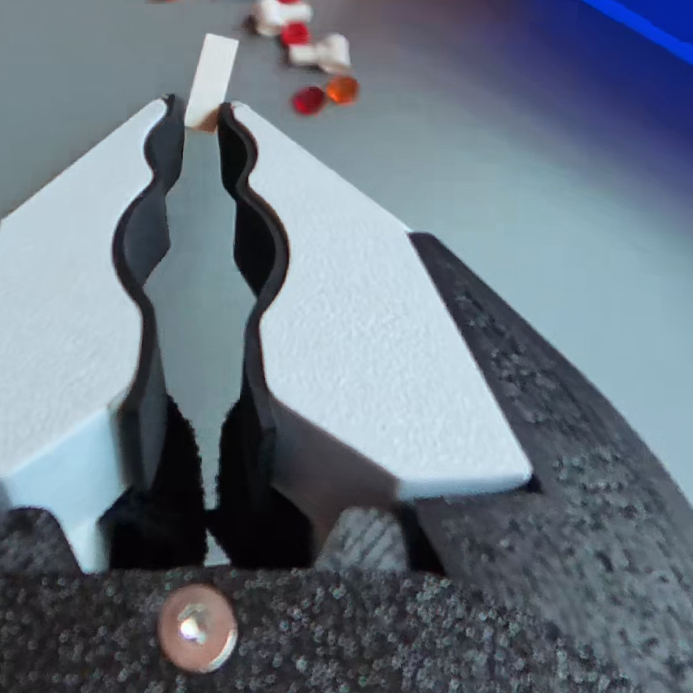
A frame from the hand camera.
Q1. Is point column 416, row 311 farther from the camera than point column 422, row 47, or is it the other way around?
A1. point column 422, row 47

Q2. Kindly provide the distance between point column 422, row 47 and point column 80, row 385.
A2. approximately 154 millimetres

Q3. What's the camera's distance to point column 80, row 385?
A3. approximately 72 millimetres

